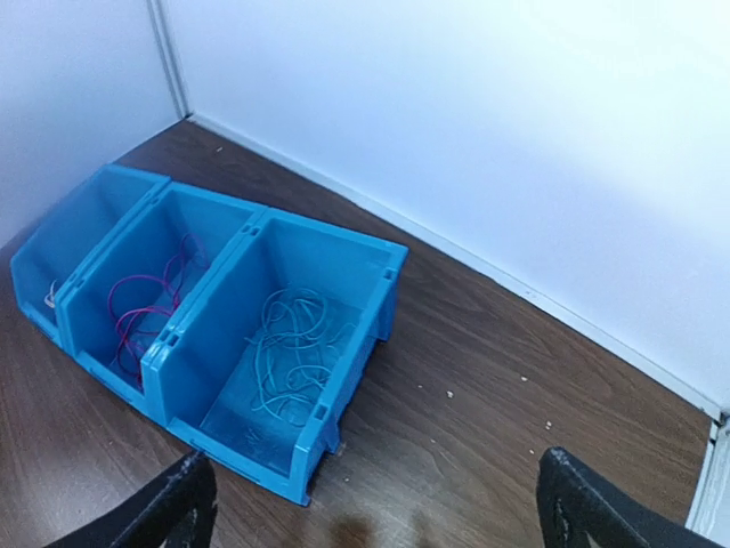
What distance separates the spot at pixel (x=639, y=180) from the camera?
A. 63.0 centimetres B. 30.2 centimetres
B.
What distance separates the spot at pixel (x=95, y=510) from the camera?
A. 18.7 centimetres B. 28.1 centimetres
B.
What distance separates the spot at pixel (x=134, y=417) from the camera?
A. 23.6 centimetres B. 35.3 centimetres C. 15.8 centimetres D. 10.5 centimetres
B.
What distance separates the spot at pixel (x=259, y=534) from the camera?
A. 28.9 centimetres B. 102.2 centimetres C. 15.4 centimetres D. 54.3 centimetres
A.
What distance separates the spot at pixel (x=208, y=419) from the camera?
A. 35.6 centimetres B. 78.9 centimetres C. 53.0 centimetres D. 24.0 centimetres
A.
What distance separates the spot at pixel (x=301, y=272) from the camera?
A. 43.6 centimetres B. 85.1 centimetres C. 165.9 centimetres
A.
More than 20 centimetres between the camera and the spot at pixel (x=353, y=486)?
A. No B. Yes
B.
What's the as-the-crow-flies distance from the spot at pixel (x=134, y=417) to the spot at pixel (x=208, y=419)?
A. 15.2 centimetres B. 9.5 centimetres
B.
